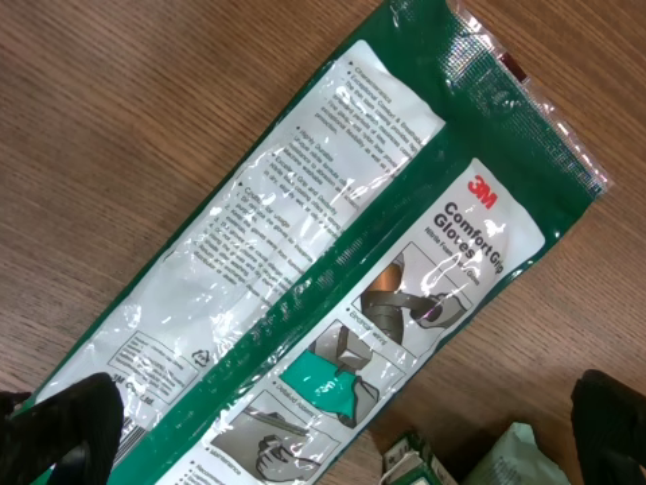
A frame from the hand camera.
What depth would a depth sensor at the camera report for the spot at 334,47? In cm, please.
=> 19.2 centimetres
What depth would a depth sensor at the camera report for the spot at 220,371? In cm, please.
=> 20.2 centimetres
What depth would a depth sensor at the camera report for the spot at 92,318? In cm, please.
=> 20.8 centimetres
